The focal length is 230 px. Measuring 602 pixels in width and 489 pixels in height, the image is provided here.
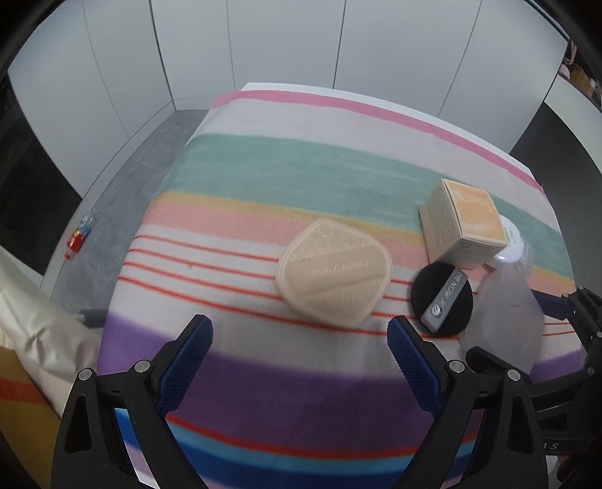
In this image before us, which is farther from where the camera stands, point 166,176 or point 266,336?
point 166,176

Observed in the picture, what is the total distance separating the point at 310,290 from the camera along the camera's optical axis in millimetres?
125

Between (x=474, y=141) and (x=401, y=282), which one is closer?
(x=401, y=282)

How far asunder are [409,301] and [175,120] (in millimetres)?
1354

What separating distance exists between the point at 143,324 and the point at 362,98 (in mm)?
357

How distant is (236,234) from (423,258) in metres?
0.137

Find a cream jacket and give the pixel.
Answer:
(30, 320)

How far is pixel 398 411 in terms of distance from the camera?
109 millimetres

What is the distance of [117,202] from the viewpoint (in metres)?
0.730

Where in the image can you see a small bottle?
[77, 237]

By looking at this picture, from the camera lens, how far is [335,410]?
110 millimetres

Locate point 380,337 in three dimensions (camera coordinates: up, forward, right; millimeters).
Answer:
(-51, 130, 50)

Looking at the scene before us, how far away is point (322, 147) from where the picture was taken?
0.202 metres

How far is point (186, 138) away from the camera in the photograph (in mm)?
896

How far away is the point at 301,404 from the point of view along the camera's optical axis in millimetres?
111

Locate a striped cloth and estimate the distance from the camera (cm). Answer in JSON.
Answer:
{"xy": [263, 169], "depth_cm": 18.4}

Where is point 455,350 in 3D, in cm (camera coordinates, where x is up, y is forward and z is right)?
(-6.8, 12.5, 11.0)

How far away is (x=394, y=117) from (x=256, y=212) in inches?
8.95

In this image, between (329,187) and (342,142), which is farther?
(342,142)

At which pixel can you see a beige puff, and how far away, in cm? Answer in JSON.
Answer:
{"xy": [333, 277], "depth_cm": 12.9}

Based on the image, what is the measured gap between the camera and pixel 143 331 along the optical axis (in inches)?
4.78
